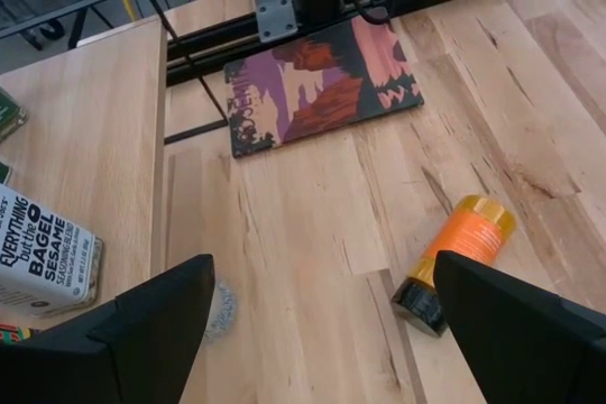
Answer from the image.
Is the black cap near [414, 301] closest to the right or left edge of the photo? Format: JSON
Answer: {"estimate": "right"}
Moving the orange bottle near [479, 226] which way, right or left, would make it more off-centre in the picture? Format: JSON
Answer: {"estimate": "right"}
